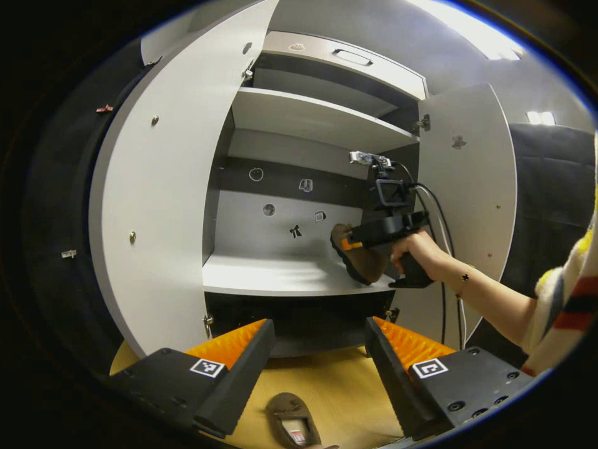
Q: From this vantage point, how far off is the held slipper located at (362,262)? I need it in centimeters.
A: It's about 42.8 centimeters away.
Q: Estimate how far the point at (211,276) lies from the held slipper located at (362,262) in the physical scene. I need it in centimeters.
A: It's about 33.7 centimeters.
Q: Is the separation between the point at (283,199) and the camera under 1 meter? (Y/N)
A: Y
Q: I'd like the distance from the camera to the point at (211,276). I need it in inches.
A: Its depth is about 15.3 inches.
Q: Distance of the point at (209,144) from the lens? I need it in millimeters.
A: 271 millimeters.
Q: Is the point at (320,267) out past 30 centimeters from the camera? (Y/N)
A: Y
